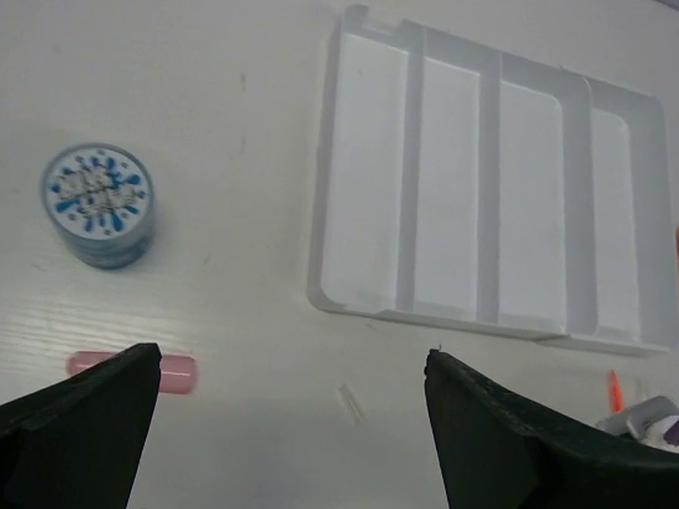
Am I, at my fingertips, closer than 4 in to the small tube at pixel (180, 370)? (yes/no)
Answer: no
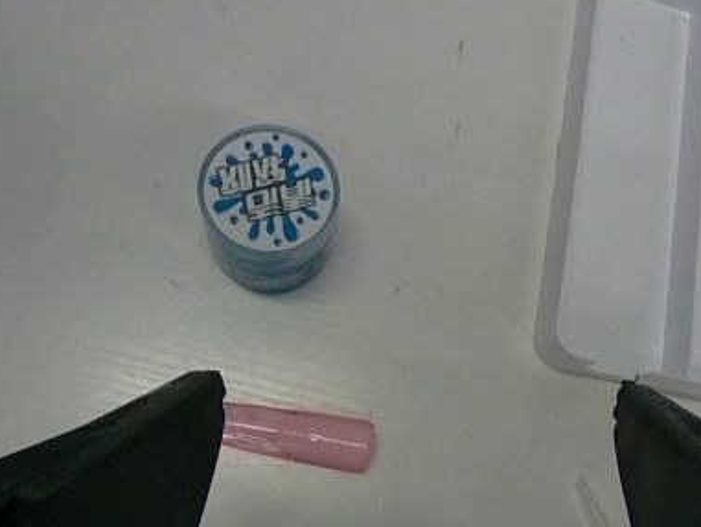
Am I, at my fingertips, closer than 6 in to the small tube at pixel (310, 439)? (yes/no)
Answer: no
